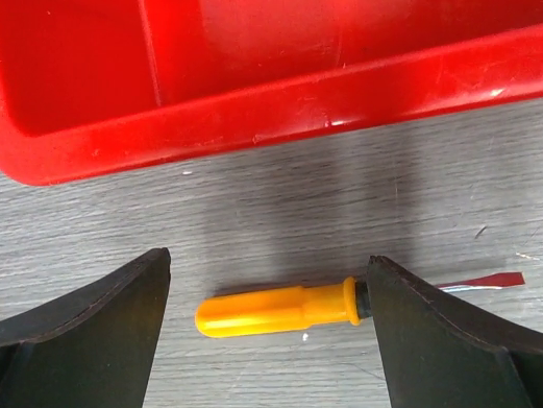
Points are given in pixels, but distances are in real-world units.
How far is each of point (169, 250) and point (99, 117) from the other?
74mm

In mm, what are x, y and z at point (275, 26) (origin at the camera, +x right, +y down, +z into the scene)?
(2, -72, 167)

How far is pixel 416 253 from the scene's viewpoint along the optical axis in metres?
0.165

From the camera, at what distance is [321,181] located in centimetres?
17.1

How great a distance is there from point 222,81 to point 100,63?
0.050 metres

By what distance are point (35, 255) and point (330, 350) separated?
161 millimetres

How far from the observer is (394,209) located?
0.541 ft

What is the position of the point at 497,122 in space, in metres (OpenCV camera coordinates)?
(0.084, -0.030, 0.151)

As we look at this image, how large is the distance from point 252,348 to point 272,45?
5.30 inches

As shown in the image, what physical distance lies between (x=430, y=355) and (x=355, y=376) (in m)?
0.100

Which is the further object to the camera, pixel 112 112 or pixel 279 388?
pixel 279 388

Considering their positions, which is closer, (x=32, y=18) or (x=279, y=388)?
(x=32, y=18)

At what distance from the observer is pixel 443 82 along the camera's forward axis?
8.5cm

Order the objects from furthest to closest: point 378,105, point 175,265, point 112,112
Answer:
point 175,265 → point 112,112 → point 378,105

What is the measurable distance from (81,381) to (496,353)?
0.258ft

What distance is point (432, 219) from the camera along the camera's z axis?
16.2cm

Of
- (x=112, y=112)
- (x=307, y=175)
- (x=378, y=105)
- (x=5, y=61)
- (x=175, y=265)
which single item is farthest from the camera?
(x=175, y=265)

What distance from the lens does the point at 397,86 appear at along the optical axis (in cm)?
8.7

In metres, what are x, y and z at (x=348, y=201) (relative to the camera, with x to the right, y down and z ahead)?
(0.032, -0.001, 0.169)

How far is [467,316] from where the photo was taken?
0.282ft

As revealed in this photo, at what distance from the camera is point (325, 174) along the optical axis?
0.170 meters

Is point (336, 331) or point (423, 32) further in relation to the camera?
point (336, 331)

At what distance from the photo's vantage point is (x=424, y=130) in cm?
15.8
